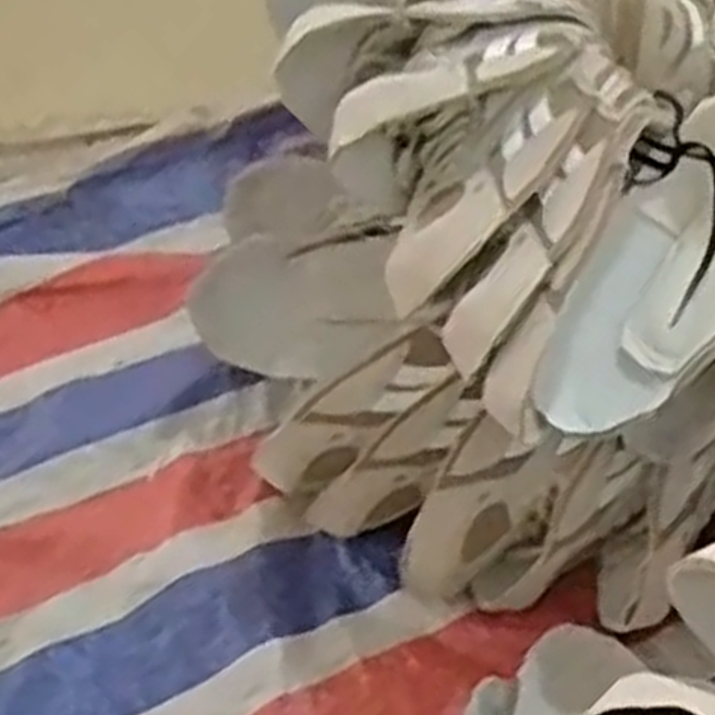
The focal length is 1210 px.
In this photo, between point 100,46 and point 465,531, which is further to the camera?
point 100,46

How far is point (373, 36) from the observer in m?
0.809

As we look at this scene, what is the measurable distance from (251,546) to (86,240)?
0.347 metres

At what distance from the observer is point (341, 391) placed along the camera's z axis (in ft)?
2.797

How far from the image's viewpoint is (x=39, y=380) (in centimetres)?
100.4

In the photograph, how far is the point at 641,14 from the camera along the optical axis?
0.881 metres

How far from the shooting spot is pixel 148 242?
1074 millimetres

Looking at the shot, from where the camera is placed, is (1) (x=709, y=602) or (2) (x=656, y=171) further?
(2) (x=656, y=171)

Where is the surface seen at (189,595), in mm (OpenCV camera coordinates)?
(-118, 167, 850)

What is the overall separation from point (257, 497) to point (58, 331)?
234 millimetres

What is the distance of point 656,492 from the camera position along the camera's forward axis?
0.778 m

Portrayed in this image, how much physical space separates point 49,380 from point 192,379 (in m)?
0.125

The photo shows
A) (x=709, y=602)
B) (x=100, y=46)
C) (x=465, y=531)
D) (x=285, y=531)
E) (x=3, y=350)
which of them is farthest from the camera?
(x=100, y=46)

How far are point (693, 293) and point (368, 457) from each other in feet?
0.804

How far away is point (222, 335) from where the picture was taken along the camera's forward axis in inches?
37.34

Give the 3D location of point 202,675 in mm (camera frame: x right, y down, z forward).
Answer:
(-106, 219, 827)

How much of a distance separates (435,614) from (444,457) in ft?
0.379

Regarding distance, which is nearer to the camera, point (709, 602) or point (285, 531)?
point (709, 602)

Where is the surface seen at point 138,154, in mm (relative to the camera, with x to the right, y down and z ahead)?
(-189, -174, 1098)

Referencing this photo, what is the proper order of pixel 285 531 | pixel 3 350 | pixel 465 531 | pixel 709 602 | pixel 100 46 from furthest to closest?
pixel 100 46 → pixel 3 350 → pixel 285 531 → pixel 465 531 → pixel 709 602

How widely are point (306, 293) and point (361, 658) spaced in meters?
0.287

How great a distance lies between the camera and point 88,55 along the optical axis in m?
1.513

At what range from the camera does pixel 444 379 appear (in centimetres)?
81.9
